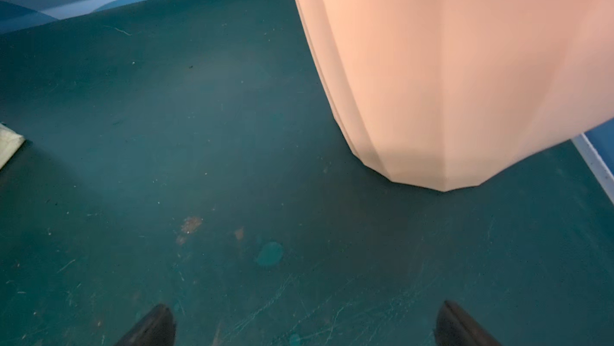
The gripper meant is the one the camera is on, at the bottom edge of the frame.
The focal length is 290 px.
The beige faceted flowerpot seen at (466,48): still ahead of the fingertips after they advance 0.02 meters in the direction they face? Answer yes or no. Yes.
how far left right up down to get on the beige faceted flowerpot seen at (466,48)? 0.053 meters right, 0.077 meters up.
